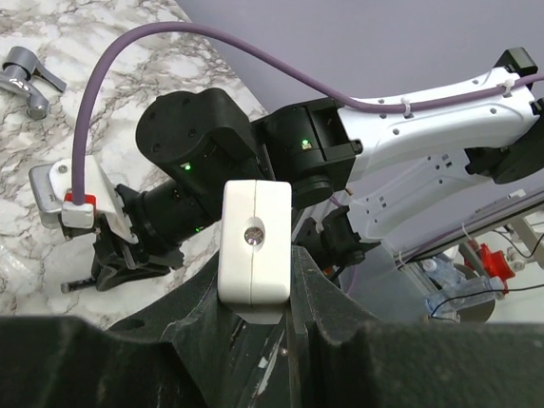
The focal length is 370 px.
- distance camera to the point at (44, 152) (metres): 0.430
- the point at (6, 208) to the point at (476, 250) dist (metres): 1.464
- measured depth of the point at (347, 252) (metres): 0.569
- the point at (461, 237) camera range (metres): 0.826
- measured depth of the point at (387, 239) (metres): 0.922
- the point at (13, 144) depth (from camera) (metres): 0.411
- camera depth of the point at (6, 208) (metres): 0.375
